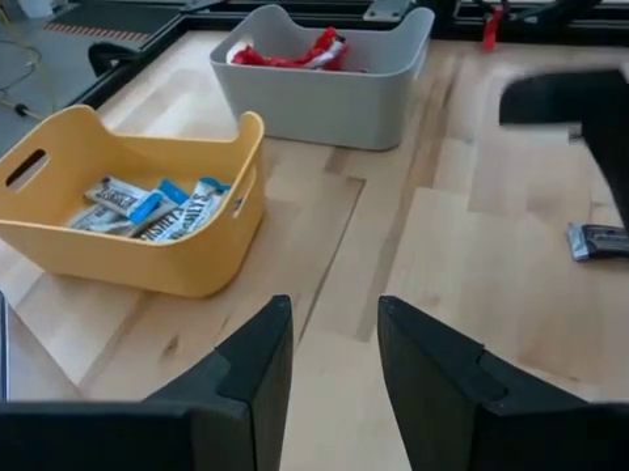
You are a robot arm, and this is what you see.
Which of the spot at pixel (95, 386) or the orange basket seen at (125, 211) is the shorter distance from the camera?
spot at pixel (95, 386)
Which of the spot at pixel (70, 51) and the grey basket seen at (313, 107) is at the front, depth-wise?
grey basket seen at (313, 107)
Is it the spot at pixel (46, 369) or the spot at pixel (51, 110) that's closer to the camera?
spot at pixel (46, 369)
Next, the distance between the orange basket seen at (125, 211) and the grey basket seen at (313, 107). I need it in centimeters. A rough figure will do.
19
Which object has the greater depth, the spot at pixel (312, 360) or the spot at pixel (342, 144)?
spot at pixel (342, 144)
What's the straight distance from the spot at pixel (342, 144) over to the spot at pixel (70, 51) (centimeters)? A rough figure will do.
308
The spot at pixel (552, 119) — depth (centimeters)? A rough figure will do.
20
